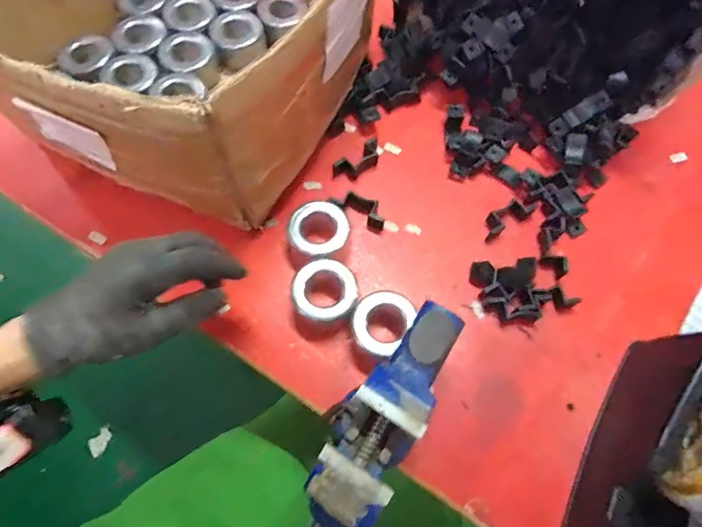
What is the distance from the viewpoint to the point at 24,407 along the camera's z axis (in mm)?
289

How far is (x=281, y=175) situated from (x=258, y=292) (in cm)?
11.8

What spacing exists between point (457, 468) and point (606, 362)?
0.567ft

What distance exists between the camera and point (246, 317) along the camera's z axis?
16.14 inches

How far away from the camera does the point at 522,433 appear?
0.383 m

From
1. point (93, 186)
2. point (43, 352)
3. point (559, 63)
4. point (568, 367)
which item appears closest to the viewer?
point (43, 352)

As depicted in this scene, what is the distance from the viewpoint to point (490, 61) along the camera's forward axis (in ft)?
1.542

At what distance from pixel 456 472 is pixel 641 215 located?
342 millimetres

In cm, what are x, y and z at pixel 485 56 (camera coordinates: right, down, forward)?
(15.1, -23.2, 46.9)

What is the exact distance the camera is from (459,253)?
0.442m

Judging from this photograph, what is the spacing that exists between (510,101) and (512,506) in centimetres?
41.5

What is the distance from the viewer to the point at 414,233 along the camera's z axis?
451mm

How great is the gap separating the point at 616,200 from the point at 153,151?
47.4 centimetres

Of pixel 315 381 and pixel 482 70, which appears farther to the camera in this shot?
pixel 482 70

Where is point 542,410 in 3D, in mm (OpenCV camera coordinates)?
(177, 136, 386)

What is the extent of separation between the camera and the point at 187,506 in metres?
0.473

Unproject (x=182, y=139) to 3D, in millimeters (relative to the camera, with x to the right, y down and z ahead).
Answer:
(-126, -93, 314)

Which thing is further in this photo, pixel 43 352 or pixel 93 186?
pixel 93 186

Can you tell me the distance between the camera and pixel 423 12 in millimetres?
513

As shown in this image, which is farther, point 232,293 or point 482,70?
point 482,70

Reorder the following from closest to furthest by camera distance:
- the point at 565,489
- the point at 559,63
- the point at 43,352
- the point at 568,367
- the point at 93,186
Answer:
1. the point at 43,352
2. the point at 565,489
3. the point at 568,367
4. the point at 559,63
5. the point at 93,186

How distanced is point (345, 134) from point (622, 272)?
0.337m

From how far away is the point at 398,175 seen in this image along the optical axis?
480 mm
